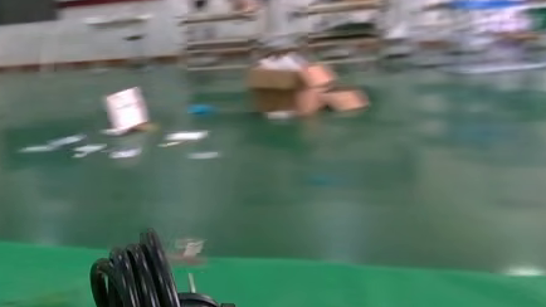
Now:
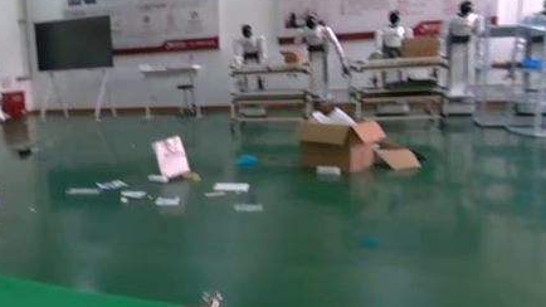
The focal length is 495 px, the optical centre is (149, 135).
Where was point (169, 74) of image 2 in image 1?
[116, 26]
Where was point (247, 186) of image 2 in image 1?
[201, 135]
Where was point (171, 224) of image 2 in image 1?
[131, 175]
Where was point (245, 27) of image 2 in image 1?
out of view
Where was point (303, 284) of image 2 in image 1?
[260, 225]
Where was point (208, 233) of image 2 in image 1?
[166, 182]
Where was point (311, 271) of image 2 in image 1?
[267, 211]
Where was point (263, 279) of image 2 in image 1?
[222, 223]
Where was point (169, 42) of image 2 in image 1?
out of view
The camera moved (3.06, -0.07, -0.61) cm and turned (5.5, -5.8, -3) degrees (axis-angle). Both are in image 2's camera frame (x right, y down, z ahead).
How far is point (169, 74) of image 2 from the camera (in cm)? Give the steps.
Match in image 1: (116, 26)
Lens distortion: small
Corrected for the turn = (116, 26) rotated by (-5.5, 5.8, 3) degrees = (171, 75)
Parallax in x = 171 - 169 = 2 px, too small to triangulate
Depth ≈ 733.2 cm
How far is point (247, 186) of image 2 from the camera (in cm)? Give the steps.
Match in image 1: (201, 135)
Lens distortion: small
Corrected for the turn = (201, 135) rotated by (-5.5, 5.8, 3) degrees = (251, 187)
Parallax in x = 251 - 247 = 4 px, too small to triangulate
Depth ≈ 384.4 cm
